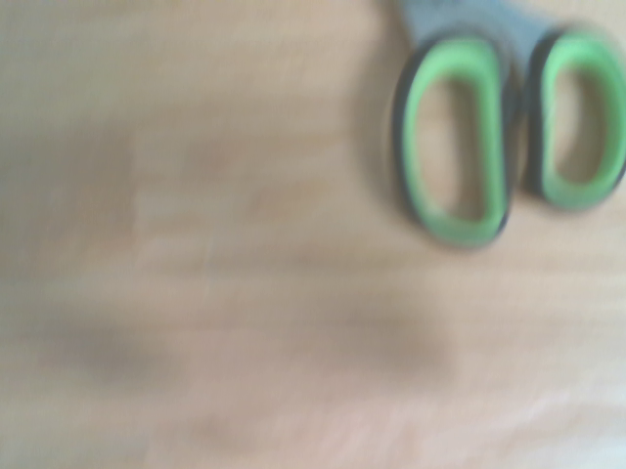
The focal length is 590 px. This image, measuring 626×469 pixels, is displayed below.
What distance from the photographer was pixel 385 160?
19.4cm

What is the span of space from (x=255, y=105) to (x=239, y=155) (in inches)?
0.69

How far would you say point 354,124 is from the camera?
193 millimetres

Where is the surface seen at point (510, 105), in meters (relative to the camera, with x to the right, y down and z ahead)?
(0.063, -0.040, 0.191)

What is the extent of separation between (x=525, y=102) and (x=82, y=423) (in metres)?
0.174

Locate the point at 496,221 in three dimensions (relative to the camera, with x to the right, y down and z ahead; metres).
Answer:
(0.058, -0.002, 0.188)

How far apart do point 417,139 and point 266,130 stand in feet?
0.161

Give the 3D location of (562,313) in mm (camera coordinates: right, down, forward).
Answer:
(80, 27, 191)

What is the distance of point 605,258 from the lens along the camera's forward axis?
192 mm

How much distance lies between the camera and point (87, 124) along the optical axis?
19.3 centimetres

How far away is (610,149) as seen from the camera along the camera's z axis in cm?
19.0

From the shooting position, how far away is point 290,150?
193 mm

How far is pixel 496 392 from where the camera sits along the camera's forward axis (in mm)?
191

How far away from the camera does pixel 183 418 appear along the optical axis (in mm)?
190

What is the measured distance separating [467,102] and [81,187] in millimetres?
127

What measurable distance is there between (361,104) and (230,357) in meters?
0.092

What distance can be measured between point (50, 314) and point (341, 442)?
4.00 inches

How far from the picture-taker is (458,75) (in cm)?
19.1
